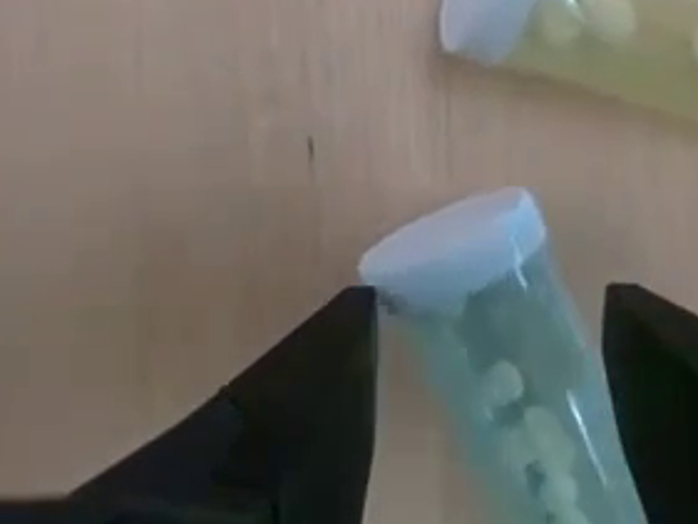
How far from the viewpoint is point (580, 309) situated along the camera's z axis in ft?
0.414

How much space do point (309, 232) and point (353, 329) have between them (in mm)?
30

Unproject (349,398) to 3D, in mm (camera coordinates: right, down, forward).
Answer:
(0, 15, 89)

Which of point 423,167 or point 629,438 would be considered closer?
point 629,438

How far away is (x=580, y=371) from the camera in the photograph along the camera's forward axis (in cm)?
11.4

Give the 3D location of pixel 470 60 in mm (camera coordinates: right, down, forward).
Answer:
(19, -31, 121)

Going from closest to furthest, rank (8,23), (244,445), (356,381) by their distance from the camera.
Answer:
(244,445), (356,381), (8,23)

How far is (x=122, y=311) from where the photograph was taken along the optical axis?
0.120 meters

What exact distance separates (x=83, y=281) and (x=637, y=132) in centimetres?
8.8

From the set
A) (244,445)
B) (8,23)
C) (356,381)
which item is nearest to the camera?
(244,445)

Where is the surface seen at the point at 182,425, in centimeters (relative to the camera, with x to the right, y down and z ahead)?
(-1.4, 1.4, 7.1)

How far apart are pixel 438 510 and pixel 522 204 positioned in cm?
5.1

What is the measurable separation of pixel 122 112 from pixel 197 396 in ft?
0.140

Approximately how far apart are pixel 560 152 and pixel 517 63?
1.8cm

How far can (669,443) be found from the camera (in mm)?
83

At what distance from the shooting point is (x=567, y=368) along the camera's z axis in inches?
4.47

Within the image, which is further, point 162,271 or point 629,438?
point 162,271

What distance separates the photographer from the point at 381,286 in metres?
0.113

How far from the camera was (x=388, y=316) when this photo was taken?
4.86 inches

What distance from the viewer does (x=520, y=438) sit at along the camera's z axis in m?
0.113

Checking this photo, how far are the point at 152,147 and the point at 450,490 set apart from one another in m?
0.069

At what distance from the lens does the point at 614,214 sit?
126 millimetres
